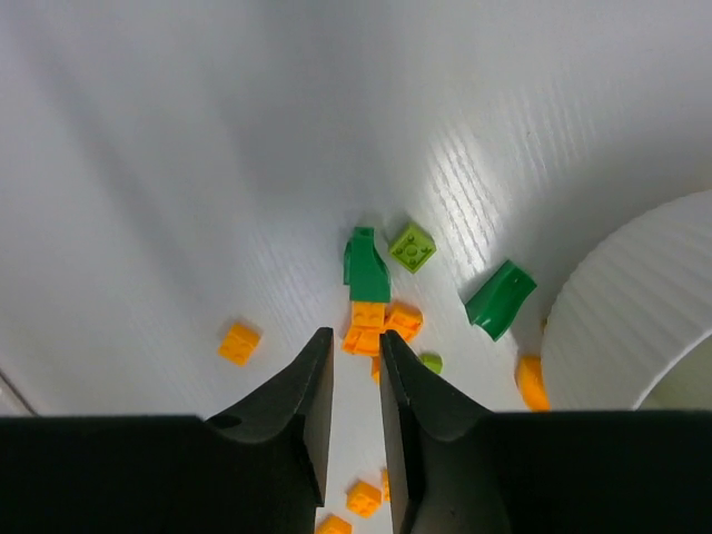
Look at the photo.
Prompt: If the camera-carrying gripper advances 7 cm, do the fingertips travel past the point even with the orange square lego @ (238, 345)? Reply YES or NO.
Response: YES

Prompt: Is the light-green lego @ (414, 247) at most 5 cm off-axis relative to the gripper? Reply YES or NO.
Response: YES

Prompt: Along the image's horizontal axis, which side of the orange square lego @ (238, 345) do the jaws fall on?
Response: Right

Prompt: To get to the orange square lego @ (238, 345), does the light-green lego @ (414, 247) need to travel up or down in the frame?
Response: Down

